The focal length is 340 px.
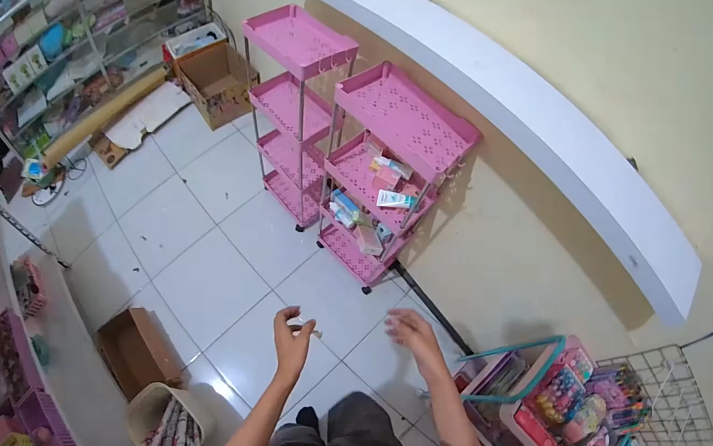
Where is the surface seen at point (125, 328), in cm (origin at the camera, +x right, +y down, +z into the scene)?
(-101.9, 44.9, 115.8)

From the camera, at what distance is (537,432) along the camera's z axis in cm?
58.5

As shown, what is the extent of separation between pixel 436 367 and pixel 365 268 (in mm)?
932

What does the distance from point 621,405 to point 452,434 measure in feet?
2.02

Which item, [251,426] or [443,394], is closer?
[251,426]

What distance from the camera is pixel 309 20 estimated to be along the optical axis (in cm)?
83.3

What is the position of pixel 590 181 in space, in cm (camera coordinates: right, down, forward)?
(32.5, -6.1, 38.1)

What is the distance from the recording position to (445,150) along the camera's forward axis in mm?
706

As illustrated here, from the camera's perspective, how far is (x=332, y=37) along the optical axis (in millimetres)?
788

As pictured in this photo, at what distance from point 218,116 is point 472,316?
1.52m

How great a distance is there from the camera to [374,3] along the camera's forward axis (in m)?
0.56

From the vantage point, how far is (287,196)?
4.839 feet

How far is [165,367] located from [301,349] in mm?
861

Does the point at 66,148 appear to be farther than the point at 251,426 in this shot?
Yes

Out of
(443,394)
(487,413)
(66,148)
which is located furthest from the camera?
(66,148)

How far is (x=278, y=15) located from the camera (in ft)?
2.75

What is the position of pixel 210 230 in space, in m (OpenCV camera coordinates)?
(-0.649, 0.030, 1.389)

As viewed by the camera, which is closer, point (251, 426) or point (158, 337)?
point (251, 426)

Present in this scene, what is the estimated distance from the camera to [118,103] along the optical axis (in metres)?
1.53

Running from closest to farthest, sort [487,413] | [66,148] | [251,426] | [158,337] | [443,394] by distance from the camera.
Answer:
[251,426] < [443,394] < [487,413] < [158,337] < [66,148]

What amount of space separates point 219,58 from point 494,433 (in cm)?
220.4

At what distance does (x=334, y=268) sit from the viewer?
138.7 cm

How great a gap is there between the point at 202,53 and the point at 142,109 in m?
0.49
